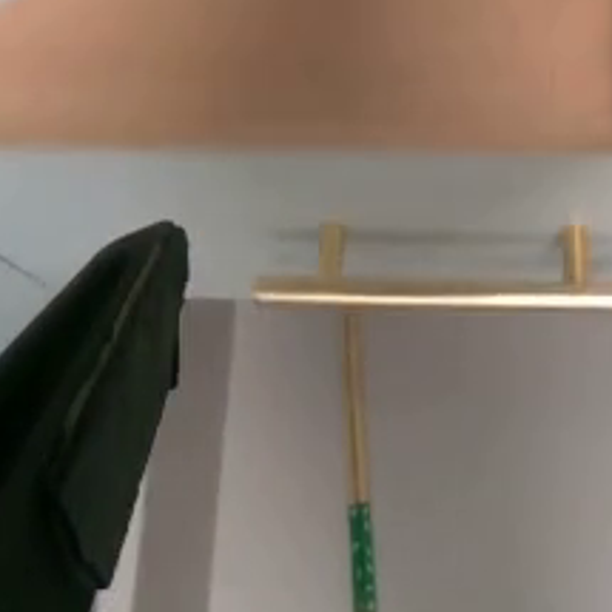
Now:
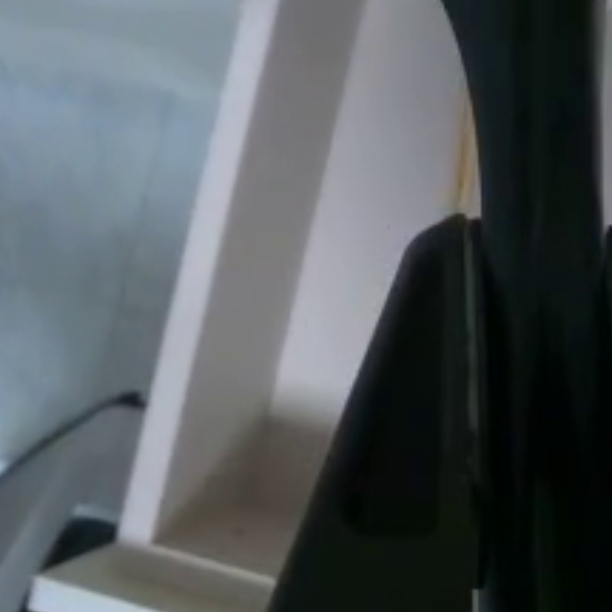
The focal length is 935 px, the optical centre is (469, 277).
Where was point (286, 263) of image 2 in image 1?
[194, 586]
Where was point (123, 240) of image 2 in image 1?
out of view
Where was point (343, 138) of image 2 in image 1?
[232, 446]
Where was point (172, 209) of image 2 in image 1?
hidden
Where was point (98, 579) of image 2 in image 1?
out of view
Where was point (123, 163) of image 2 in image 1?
out of view
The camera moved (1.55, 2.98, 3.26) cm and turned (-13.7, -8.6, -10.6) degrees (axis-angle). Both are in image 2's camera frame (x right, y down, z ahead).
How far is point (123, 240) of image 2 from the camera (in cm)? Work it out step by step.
Same point in image 1: out of view, so can't triangulate
Depth: about 109.6 cm
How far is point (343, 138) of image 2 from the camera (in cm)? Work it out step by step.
Same point in image 1: (232, 446)
Lens distortion: small
With the camera's turn undone = (232, 446) rotated by (13.7, 8.6, 10.6) degrees = (373, 188)
Shift in y = 188 - 138 = 50 px
Pixels from centre = 188 - 277 = -89 px
Depth = (focal length * move down - pixels from centre * move ahead) / shift = (935 * 2.98 - (-89) * 3.26) / 50 = (2786.3 - (-290.14)) / 50 = 3076.44 / 50 = 61.5 cm
